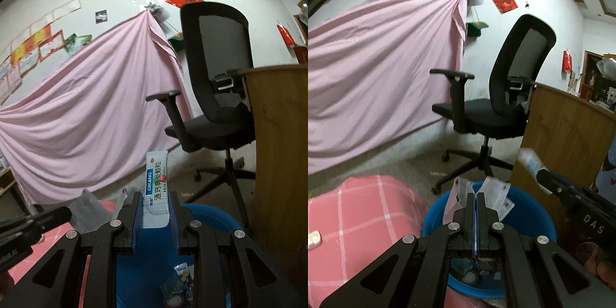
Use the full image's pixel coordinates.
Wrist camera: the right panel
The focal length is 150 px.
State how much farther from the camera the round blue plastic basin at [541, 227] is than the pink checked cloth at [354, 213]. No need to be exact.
2in.
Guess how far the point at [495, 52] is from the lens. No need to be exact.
40in.
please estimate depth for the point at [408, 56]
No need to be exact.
29in.
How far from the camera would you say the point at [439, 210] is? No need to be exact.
11in.
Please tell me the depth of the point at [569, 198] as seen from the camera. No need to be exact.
3in.
